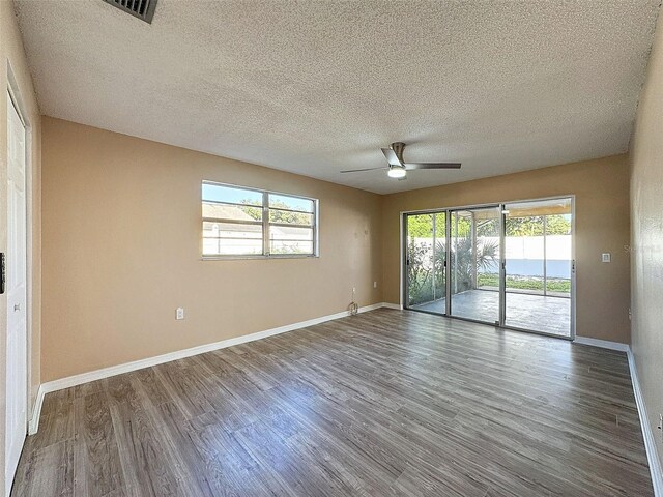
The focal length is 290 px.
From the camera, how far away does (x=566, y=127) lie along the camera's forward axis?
9.18ft

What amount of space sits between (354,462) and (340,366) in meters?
1.41

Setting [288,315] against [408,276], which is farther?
[408,276]

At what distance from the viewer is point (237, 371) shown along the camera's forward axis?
119 inches

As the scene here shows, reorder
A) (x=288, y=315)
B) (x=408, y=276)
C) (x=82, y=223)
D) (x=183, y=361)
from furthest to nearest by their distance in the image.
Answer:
(x=408, y=276) → (x=288, y=315) → (x=183, y=361) → (x=82, y=223)

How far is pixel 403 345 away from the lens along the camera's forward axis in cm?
379

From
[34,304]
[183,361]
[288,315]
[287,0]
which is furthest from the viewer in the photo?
[288,315]

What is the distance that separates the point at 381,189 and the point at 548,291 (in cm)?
368

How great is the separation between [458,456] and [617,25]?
258 cm

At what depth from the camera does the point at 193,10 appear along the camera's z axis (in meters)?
1.46

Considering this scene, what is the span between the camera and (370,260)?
6.02m

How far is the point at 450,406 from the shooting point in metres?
2.33

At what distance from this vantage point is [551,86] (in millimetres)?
2086

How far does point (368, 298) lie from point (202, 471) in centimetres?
456

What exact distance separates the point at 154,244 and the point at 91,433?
181cm

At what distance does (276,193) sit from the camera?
4.36 m

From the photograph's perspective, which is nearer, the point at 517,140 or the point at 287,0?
the point at 287,0

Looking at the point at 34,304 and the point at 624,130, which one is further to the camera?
the point at 624,130

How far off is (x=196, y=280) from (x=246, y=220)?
3.43ft

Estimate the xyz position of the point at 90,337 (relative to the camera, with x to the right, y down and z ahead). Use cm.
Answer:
(-233, 86, 279)

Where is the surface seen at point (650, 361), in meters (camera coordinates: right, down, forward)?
(2.04, 0.73, 1.85)

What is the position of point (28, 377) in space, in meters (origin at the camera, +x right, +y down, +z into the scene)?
(-2.16, 0.92, 2.06)

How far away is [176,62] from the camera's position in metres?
1.86
